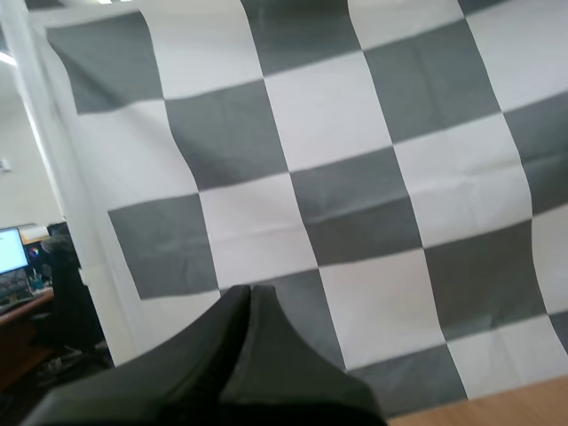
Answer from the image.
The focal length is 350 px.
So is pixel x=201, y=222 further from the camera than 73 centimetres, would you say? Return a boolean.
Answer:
False
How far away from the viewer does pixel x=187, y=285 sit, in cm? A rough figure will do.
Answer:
54 centimetres.
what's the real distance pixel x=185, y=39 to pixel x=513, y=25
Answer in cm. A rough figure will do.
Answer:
49 centimetres.
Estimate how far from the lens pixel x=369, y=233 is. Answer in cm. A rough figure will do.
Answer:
51 centimetres.
